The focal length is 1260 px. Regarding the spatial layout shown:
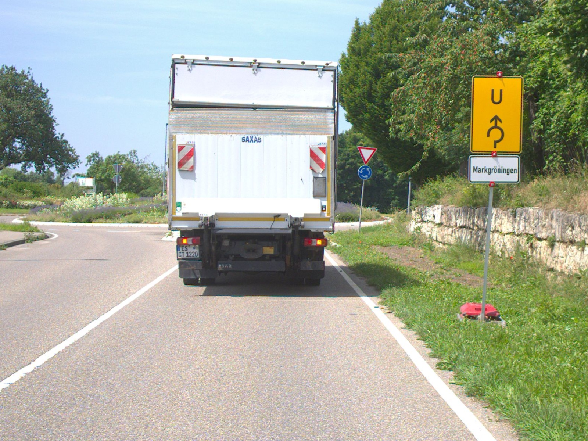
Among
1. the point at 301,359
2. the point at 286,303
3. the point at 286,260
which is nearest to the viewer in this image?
the point at 301,359

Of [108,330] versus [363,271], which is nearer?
[108,330]

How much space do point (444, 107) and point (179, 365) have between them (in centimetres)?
1686

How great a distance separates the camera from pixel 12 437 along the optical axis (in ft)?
26.8

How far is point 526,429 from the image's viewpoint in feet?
27.8

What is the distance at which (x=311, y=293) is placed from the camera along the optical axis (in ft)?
67.0

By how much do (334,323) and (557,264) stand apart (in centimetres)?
760

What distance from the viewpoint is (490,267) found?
2641 cm

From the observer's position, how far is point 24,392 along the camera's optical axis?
9.97 m

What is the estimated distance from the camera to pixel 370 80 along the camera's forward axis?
2078 inches

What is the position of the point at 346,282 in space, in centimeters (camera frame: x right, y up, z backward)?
(97, -113, -2317)

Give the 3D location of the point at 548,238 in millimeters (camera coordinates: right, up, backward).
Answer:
(4618, -326, -22796)

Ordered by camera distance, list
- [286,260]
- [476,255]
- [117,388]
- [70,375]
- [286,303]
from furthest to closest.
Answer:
[476,255]
[286,260]
[286,303]
[70,375]
[117,388]

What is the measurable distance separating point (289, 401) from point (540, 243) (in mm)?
14151

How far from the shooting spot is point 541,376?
10.1 meters

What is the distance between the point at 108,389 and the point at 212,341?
3385mm

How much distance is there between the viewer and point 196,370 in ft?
37.2

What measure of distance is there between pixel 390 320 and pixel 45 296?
5.75 metres

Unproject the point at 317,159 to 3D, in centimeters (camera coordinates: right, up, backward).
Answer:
(35, 90, -1870)

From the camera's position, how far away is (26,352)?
490 inches

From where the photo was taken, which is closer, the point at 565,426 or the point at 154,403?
the point at 565,426

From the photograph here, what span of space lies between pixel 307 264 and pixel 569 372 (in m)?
9.00

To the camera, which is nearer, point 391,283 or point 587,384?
point 587,384
